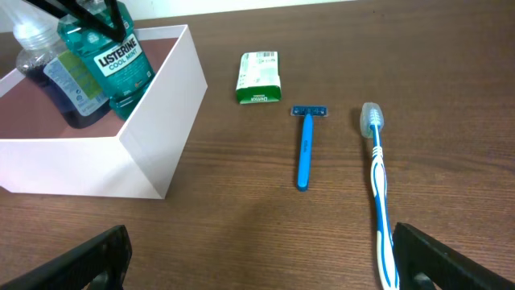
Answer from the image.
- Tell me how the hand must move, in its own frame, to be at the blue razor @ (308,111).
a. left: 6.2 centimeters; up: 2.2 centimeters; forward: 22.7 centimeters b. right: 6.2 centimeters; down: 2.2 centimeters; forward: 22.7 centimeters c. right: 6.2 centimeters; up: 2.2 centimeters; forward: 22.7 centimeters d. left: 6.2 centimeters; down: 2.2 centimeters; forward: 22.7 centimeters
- b
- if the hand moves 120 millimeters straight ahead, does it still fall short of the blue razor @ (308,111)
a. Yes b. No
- a
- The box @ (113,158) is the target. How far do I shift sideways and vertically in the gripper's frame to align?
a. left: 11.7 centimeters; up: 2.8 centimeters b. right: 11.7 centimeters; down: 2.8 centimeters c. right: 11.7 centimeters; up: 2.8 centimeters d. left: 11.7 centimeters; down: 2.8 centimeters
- d
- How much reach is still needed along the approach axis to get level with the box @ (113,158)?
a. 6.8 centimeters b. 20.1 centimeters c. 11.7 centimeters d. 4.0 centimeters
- c
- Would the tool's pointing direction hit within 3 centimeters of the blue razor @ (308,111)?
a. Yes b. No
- b
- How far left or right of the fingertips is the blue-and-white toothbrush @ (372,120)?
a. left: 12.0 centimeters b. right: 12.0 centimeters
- b
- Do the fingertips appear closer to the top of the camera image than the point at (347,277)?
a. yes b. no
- a
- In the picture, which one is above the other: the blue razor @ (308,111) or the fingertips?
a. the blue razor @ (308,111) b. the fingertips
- a
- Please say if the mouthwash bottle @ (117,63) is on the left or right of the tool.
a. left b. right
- a
